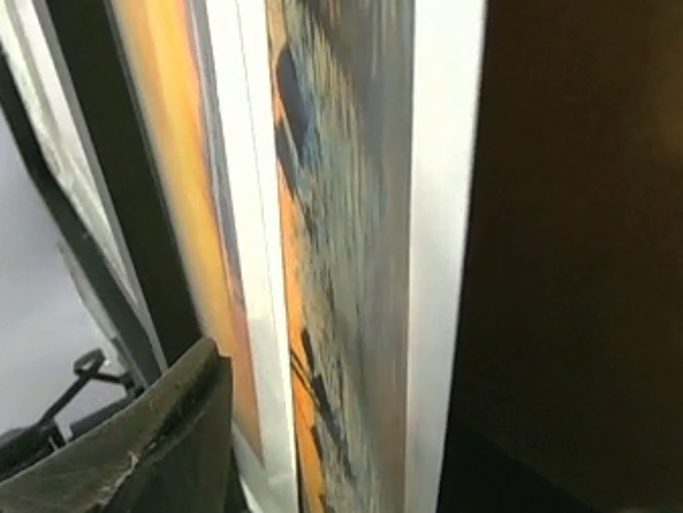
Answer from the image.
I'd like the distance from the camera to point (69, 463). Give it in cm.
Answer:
around 9.3 centimetres
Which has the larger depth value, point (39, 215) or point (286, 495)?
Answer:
point (39, 215)
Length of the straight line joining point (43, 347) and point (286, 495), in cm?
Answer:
around 61.3 centimetres
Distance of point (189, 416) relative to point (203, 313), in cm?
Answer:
around 18.1 centimetres
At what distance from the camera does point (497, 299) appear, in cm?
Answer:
around 11.3 centimetres
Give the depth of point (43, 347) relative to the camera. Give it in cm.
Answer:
around 83.4 centimetres
